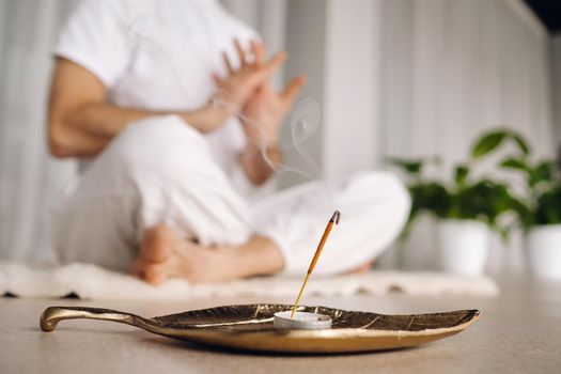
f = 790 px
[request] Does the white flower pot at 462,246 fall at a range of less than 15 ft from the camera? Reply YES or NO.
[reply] YES
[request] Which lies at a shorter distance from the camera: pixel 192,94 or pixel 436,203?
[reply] pixel 192,94
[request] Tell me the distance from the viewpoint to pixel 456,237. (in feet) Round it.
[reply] about 6 ft
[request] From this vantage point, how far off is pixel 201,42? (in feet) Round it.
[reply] about 4 ft
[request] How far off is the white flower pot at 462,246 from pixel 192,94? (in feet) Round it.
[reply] about 3 ft
